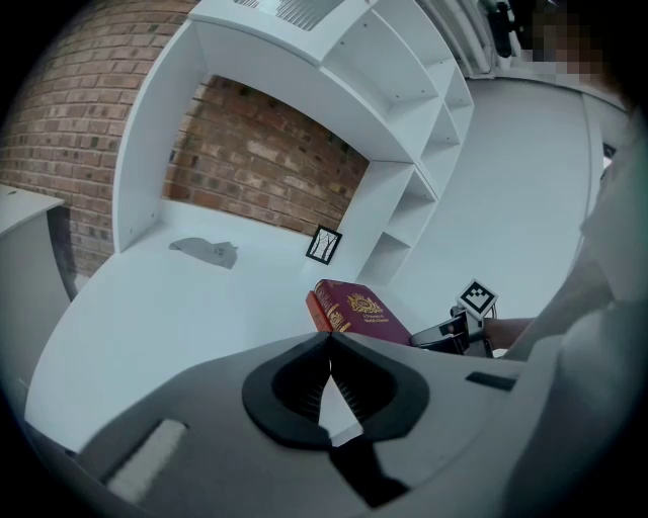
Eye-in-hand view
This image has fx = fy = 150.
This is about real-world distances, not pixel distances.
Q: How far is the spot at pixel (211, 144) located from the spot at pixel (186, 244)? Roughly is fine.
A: About 36 cm
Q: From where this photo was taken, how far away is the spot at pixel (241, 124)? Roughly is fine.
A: About 39 cm
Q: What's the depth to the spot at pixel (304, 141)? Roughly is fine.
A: About 51 cm
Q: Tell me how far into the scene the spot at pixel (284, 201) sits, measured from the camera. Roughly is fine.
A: About 61 cm
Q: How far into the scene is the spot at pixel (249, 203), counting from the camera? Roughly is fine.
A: About 55 cm
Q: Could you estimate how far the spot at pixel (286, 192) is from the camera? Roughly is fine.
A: About 59 cm
